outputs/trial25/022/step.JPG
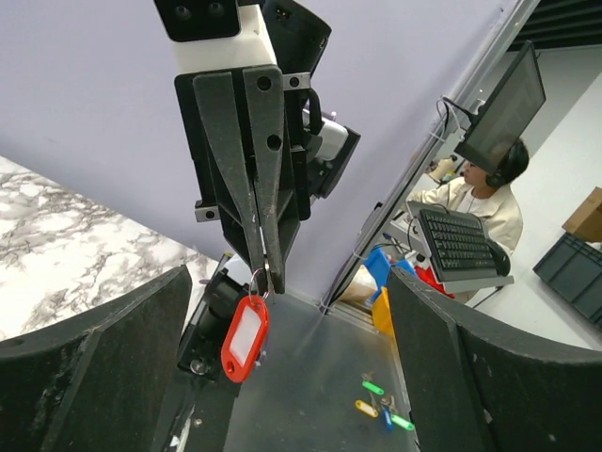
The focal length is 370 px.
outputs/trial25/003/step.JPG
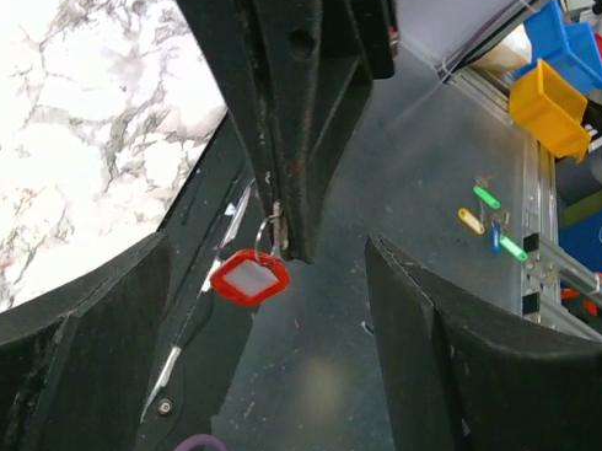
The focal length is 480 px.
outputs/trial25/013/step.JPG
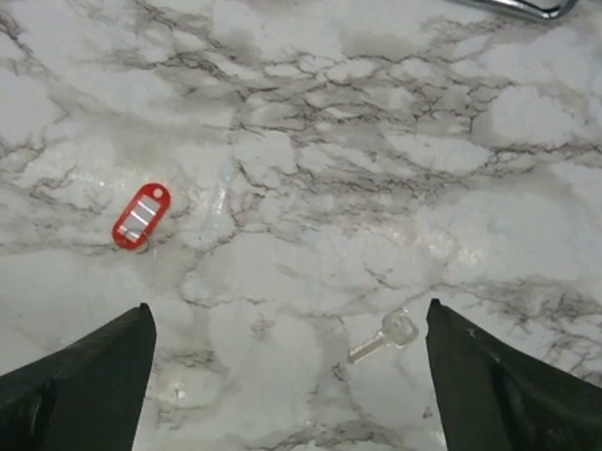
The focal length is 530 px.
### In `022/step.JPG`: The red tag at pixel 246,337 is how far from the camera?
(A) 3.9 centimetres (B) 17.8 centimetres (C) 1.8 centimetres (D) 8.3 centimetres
(B)

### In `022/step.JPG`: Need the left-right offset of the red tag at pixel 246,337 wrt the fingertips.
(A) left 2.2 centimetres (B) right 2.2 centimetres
(A)

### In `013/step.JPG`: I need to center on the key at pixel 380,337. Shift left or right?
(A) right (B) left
(A)

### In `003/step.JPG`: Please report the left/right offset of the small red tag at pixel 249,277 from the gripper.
Left 0.8 centimetres.

